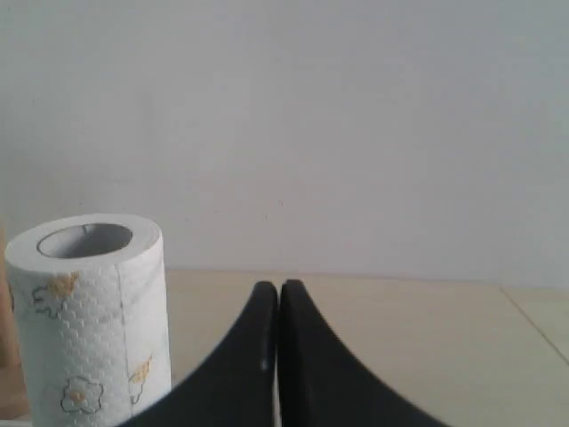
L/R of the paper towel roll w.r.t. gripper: Left.
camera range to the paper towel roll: 214 mm.
